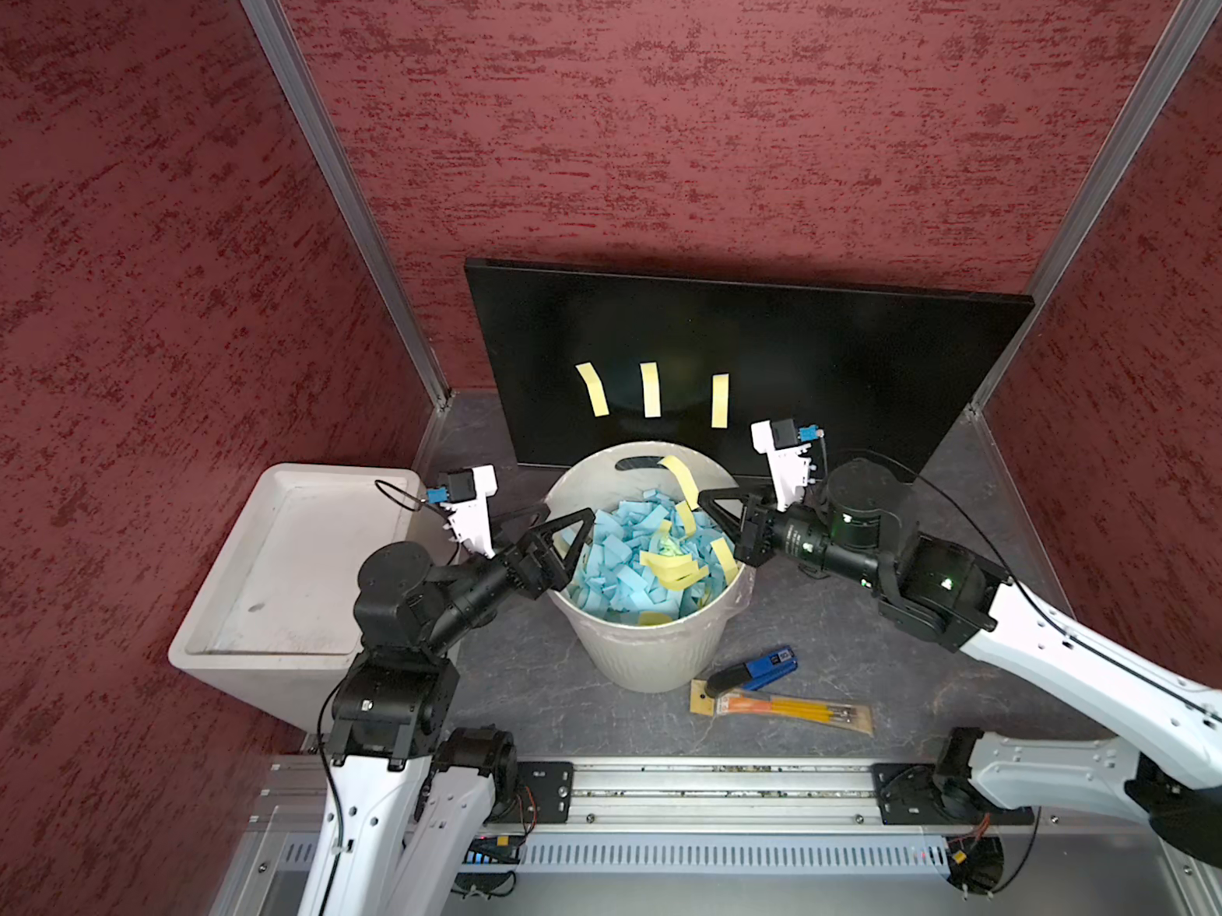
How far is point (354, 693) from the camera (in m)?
0.47
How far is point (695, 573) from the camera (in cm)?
71.1
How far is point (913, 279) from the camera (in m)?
1.05
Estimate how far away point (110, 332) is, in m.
0.55
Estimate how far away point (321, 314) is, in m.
0.87
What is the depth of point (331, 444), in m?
0.90
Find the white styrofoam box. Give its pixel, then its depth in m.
(271, 628), 0.653 m
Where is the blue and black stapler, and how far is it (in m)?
(758, 672), 0.866 m
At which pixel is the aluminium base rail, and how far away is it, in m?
(788, 794), 0.767 m
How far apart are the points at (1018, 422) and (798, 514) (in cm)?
80.9
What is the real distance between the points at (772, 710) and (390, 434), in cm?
84.0
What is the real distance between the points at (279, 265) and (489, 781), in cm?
72.8
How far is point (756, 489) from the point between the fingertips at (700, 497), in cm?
7.9
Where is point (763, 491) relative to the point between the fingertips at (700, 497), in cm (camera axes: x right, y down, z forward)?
6.2, -1.2, -5.6
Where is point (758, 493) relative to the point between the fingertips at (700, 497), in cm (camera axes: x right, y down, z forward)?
5.6, -1.0, -6.3
